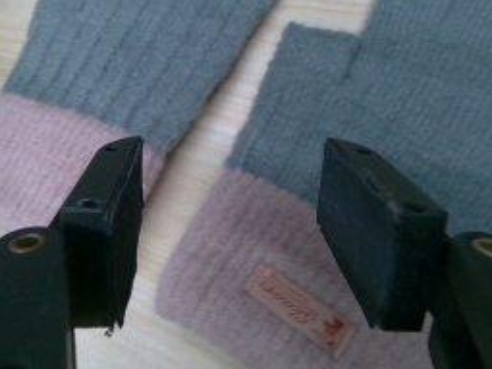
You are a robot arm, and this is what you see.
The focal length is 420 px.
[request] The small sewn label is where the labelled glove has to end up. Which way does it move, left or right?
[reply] left
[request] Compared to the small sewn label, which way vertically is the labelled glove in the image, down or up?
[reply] up
